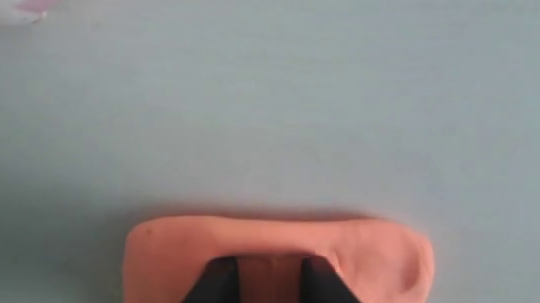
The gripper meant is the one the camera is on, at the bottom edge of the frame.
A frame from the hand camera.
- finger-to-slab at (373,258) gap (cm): 3
